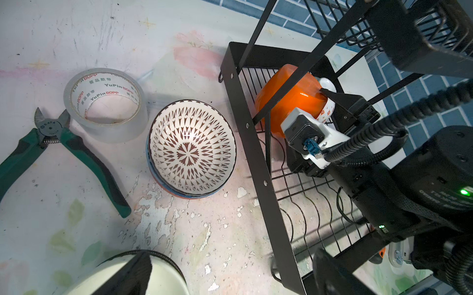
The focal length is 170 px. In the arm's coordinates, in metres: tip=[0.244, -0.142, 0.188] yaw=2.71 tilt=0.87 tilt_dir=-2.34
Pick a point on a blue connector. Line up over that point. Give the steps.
Blue connector: pixel (311, 148)
Spot straight below the gripper: (184, 237)
Offset right in the picture ≈ 0.122 m
Offset up in the picture ≈ 0.098 m
Picture right, in the arm's axes = (cos(yaw), sin(yaw)) = (cos(2.71), sin(2.71)) = (-0.908, 0.418)
Picture up, in the arm's axes = (-sin(yaw), cos(yaw)) = (-0.418, -0.908)
Move = offset right × picture right + offset up × picture up = 0.122 × (-0.908, 0.418) + 0.098 × (-0.418, -0.908) = (-0.152, -0.038) m
New position = tip + move = (0.244, -0.142) + (-0.152, -0.038) = (0.092, -0.180) m
Length of the move = √((-0.152)² + (-0.038)²) = 0.157 m
Lined up already (within 0.02 m)? 0.157 ≥ 0.02, so no
